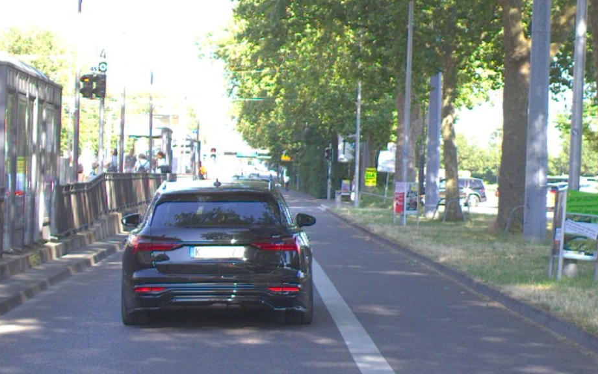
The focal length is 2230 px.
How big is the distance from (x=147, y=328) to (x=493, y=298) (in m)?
6.50

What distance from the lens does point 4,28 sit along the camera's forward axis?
92.6 ft

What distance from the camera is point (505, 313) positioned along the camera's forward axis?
931 inches

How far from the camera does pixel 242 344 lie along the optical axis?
19.5 metres

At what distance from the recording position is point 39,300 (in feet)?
84.1

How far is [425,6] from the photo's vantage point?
64891 mm

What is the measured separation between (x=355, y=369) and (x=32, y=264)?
514 inches

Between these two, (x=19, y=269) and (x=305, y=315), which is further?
(x=19, y=269)

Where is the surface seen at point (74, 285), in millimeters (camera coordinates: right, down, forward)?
(-2883, 1257, 28526)

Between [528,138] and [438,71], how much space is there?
20.8 metres

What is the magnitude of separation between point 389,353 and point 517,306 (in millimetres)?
6722

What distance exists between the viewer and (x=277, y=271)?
2067cm

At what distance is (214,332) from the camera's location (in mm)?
20635

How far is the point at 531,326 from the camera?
71.4 ft

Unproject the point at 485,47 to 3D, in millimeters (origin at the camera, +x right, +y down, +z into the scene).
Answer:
(5681, -4199, 67802)

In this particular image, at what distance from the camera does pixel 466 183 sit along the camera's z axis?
2687 inches

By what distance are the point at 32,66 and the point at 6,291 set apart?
19.1 feet

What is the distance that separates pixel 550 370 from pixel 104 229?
25635mm

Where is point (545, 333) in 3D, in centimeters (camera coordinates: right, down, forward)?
(229, 136, 2072)
